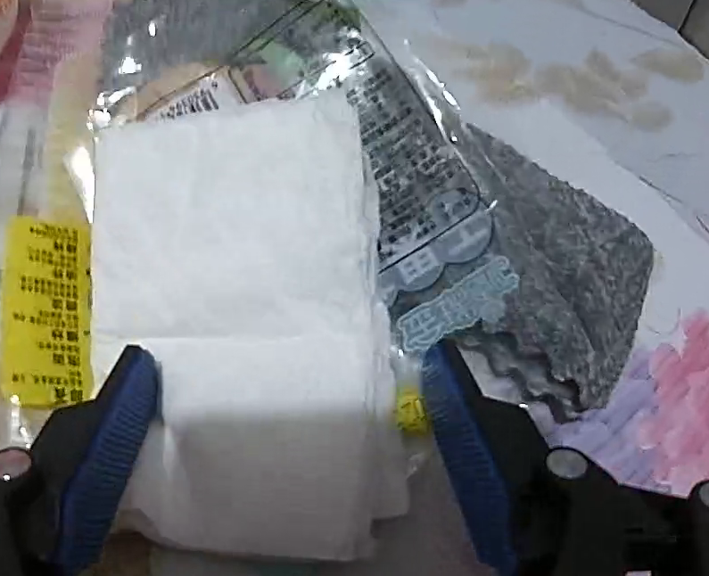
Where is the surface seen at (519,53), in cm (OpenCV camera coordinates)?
(8.2, -10.9, 23.8)

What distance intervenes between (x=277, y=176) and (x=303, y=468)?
0.206 ft

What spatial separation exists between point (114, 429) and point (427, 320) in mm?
71

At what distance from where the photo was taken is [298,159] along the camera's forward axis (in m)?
0.120

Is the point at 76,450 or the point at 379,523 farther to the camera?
the point at 379,523

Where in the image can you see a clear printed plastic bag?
[408, 158]

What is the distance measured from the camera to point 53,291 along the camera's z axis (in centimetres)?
12.2

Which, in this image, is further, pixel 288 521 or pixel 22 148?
pixel 22 148

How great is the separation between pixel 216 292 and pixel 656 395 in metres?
0.128

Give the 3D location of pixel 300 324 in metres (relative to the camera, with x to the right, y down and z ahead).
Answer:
(-0.011, 0.007, 0.113)

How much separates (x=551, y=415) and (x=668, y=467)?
43 millimetres

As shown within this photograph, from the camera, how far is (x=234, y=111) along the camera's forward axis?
0.125m

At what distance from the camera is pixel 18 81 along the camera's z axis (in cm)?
17.9

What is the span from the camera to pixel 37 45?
0.195 metres

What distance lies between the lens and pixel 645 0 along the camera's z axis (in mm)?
616

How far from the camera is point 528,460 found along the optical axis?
8.2 cm

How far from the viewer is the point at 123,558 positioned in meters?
0.099

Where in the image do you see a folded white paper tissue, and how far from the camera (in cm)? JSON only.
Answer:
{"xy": [236, 241], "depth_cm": 11.7}

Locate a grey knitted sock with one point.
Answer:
[566,267]

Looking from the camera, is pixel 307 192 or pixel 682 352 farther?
pixel 682 352
